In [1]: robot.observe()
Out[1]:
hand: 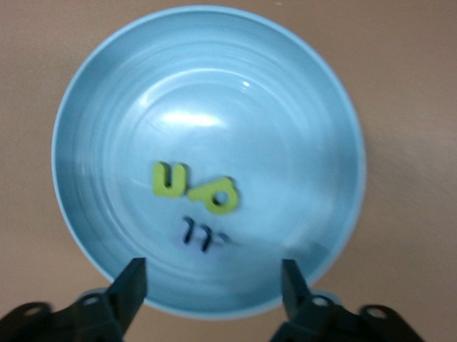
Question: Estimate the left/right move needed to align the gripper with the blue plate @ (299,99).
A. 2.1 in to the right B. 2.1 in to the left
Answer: A.

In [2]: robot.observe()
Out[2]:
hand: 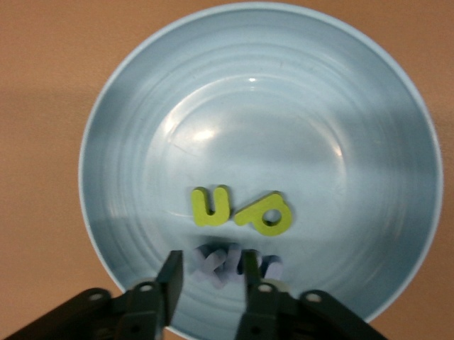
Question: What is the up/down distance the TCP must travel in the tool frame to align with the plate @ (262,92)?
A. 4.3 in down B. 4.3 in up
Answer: B.

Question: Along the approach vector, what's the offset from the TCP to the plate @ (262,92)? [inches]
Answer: 0.3 in

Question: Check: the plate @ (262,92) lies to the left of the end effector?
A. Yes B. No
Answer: B.

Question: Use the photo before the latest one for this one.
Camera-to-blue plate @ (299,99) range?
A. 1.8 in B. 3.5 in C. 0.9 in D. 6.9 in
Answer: D.

